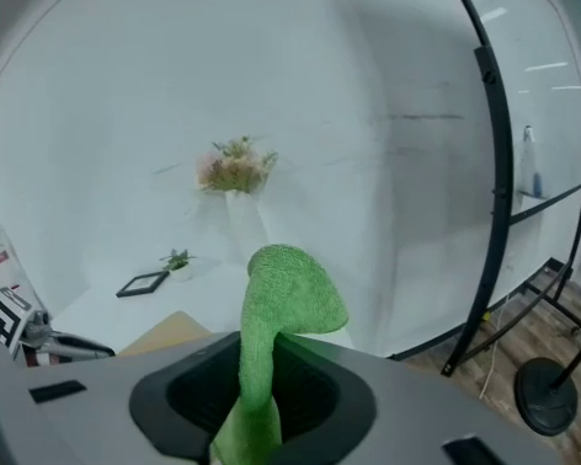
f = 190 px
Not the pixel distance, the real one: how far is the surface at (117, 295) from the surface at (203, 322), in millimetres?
393 millimetres
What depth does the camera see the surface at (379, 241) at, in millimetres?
589 millimetres
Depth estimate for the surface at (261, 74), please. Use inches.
16 inches
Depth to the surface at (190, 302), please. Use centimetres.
37 centimetres
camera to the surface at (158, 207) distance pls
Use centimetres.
47 centimetres
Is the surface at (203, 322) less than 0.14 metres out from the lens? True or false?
false
